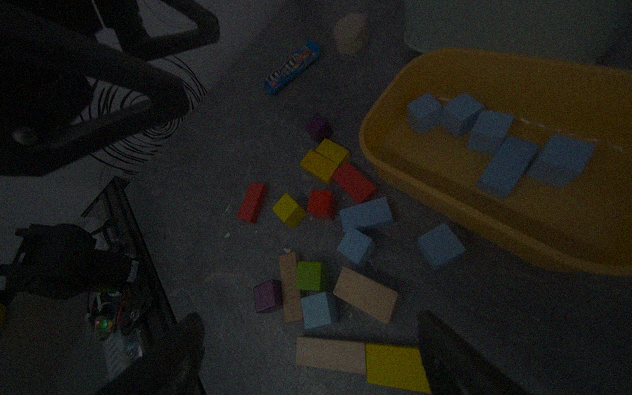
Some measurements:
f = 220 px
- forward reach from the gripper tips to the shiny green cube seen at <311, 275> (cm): 13
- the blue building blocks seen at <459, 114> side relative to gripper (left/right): right
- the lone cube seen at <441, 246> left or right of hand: right
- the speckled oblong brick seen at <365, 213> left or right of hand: right
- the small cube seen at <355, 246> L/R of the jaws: right
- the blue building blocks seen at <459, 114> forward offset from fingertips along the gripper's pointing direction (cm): 21
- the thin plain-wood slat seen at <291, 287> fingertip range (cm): 19
